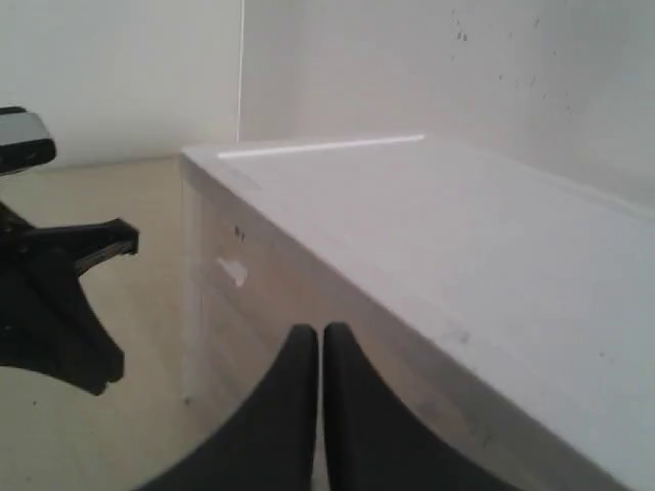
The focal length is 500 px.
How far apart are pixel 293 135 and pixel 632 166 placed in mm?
584

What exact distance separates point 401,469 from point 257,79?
100.4 cm

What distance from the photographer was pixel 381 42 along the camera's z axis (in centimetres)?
73.7

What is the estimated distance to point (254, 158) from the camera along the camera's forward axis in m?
0.35

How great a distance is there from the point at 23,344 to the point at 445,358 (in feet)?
0.65

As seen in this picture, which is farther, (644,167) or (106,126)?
(106,126)

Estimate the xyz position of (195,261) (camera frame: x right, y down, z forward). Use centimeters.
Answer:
(-9.5, 2.9, 36.9)

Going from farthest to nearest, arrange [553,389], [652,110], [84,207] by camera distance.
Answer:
[84,207] > [652,110] > [553,389]

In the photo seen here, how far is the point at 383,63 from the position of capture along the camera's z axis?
74.1 centimetres

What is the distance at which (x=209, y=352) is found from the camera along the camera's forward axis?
409 mm

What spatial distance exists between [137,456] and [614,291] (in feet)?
1.15

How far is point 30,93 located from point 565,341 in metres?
0.85

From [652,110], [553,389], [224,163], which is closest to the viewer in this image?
[553,389]

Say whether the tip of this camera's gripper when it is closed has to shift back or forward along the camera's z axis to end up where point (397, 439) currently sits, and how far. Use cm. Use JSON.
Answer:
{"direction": "back", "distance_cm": 4.9}

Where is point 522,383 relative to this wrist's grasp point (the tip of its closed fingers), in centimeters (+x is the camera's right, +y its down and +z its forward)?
(6.8, 2.4, 5.6)

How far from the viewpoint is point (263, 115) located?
1014mm

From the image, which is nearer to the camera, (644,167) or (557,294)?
(557,294)

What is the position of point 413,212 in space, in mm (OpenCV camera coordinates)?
(53, -6, 303)

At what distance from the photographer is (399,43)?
71.0cm

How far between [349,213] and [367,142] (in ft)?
0.48

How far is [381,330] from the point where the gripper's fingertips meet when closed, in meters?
0.10

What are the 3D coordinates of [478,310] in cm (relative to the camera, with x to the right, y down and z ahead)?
(6.5, 3.8, 21.4)

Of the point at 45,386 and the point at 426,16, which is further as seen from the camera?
the point at 426,16

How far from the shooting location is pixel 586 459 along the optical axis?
0.15m

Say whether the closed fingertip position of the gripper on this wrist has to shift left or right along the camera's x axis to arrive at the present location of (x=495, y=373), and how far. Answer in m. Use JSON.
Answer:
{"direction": "right", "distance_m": 0.060}

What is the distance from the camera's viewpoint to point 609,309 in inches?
8.95

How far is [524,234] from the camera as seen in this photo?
0.29 metres
